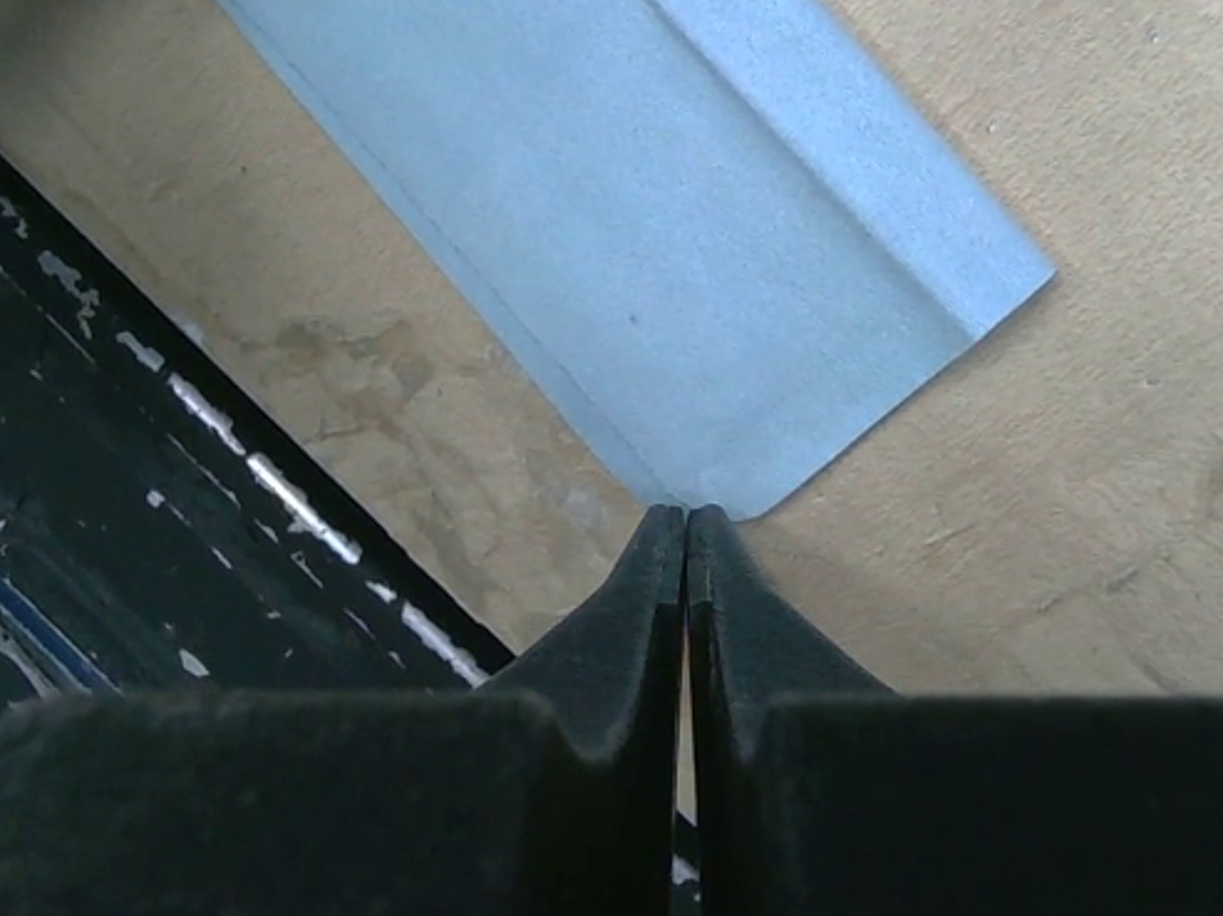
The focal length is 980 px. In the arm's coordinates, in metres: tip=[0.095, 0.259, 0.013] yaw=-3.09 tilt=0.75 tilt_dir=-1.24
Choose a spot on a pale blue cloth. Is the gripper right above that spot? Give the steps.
Pale blue cloth: pixel (708, 224)
Where the gripper would land: (692, 519)
Error right in the picture ≈ 0.003 m
Error up in the picture ≈ 0.045 m
Picture right, in the arm's axes = (cos(yaw), sin(yaw)) = (cos(-3.09), sin(-3.09)) = (-0.999, -0.052)
Picture up, in the arm's axes = (-sin(yaw), cos(yaw)) = (0.052, -0.999)
Move = error right × picture right + error up × picture up = 0.003 × (-0.999, -0.052) + 0.045 × (0.052, -0.999) = (-0.001, -0.045) m
Goal = tip + move = (0.095, 0.259) + (-0.001, -0.045) = (0.094, 0.214) m
Length of the move = √((-0.001)² + (-0.045)²) = 0.045 m
Lined up (within 0.02 m)? 0.045 ≥ 0.02, so no
